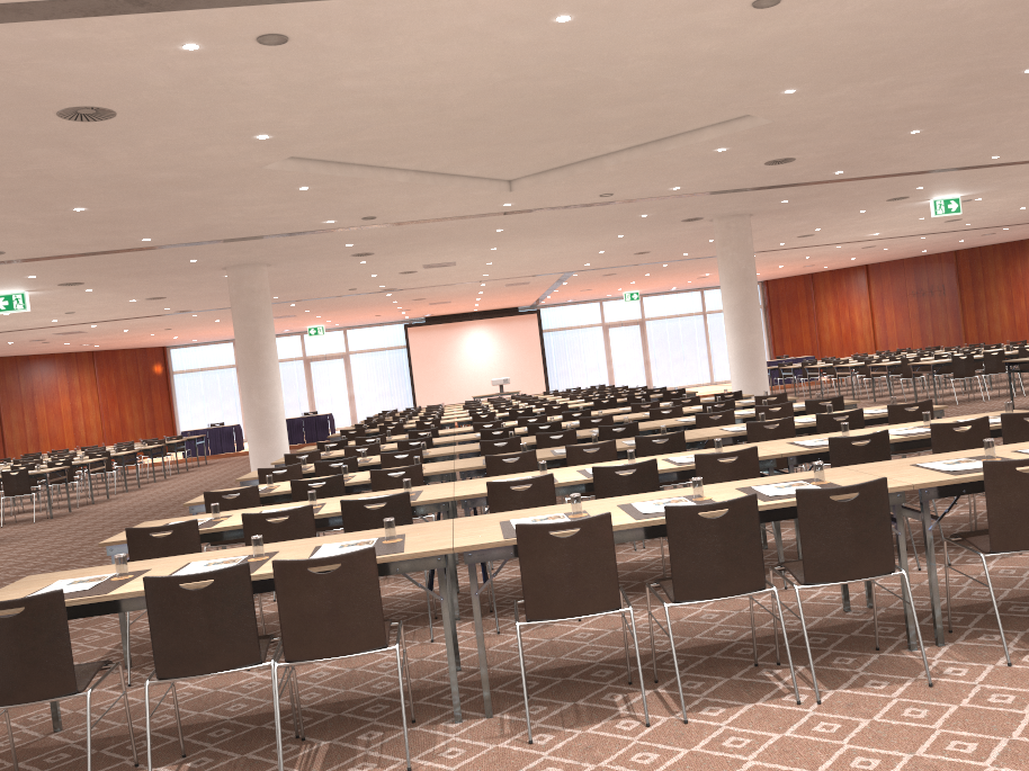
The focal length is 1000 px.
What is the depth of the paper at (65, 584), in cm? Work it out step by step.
Endpoints: (27, 596), (113, 575)
Physical span ~ 42.9 cm
Span in pixels = sqrt((113 - 27)**2 + (596 - 575)**2) = 89 px
Depth = focal length * physical span / span in pixels = 1000 * 42.9 / 89 = 482.0 cm
